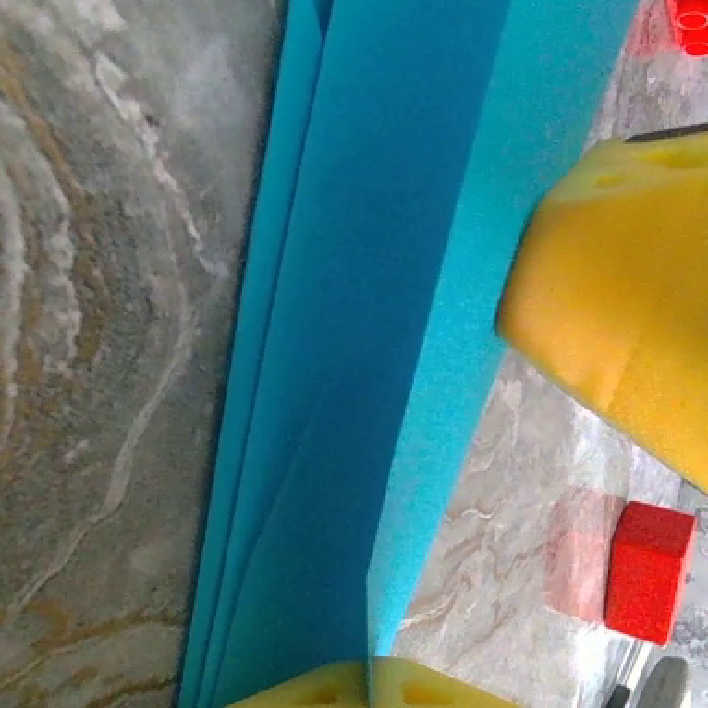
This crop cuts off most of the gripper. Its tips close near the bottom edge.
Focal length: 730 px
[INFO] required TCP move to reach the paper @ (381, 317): 1 mm to the right, 52 mm up and 2 mm back
